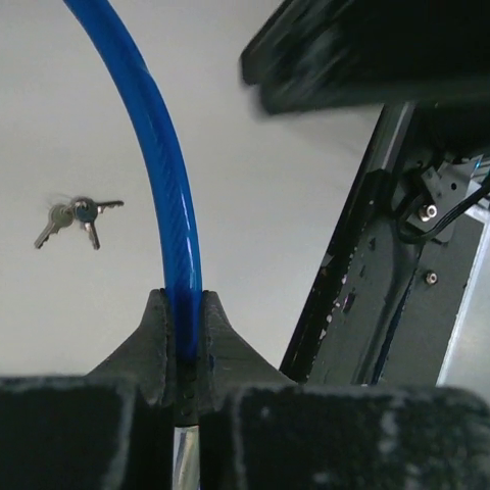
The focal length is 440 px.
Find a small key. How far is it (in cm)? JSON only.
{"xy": [61, 218], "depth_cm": 27.8}
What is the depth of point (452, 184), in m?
0.371
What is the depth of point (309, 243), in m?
0.337
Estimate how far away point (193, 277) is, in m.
0.125
